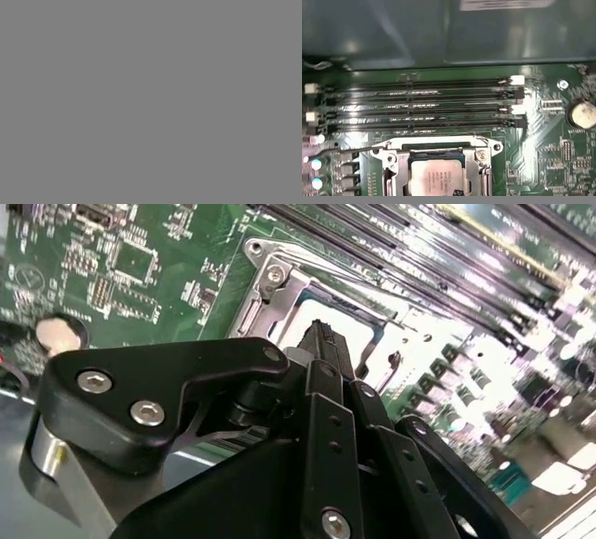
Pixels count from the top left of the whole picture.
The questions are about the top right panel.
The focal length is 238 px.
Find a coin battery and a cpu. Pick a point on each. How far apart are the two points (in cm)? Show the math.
Coin battery: at (583, 113), depth: about 17.6 cm
Cpu: at (434, 180), depth: about 17.8 cm
Gap in the image plane: about 12.3 cm
Depth gap = 17.8 - 17.6 = 0.2 cm
Distance = sqrt(gap in the image plane^2 + depth gap^2) = sqrt(12.3^2 + 0.2^2) = 12.3 cm
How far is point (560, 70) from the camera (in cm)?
18.2
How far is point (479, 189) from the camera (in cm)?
17.9
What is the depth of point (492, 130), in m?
0.184
